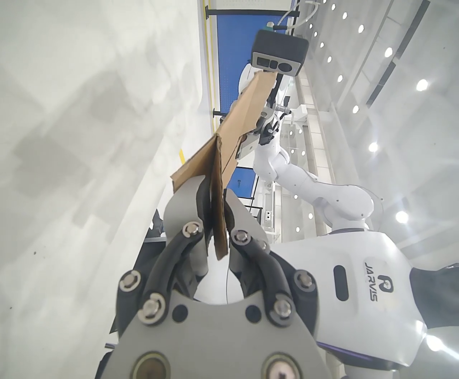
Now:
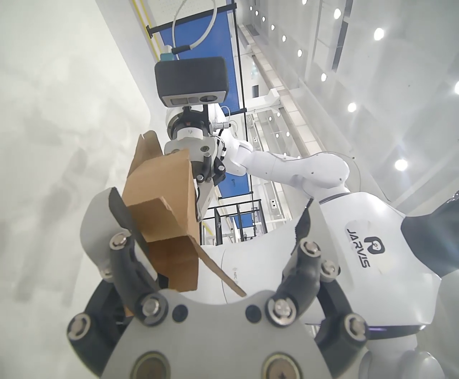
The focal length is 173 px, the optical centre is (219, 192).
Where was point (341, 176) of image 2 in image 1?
[364, 212]
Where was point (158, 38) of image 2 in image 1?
[213, 21]
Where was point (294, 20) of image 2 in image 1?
[345, 45]
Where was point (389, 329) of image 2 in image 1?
[373, 360]
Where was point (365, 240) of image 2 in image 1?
[378, 277]
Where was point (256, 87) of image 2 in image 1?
[288, 98]
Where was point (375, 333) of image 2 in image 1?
[361, 361]
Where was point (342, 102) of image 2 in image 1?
[366, 139]
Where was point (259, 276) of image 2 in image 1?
hidden
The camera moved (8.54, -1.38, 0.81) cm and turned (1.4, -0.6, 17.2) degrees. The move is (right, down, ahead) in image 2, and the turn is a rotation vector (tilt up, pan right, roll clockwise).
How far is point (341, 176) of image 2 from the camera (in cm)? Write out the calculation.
Same point in image 1: (364, 212)
Lens distortion: too large to triangulate
Depth by eye: about 45.0 cm
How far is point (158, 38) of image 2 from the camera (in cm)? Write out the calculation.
Same point in image 1: (213, 21)
Lens distortion: too large to triangulate
Depth by eye: about 224.0 cm
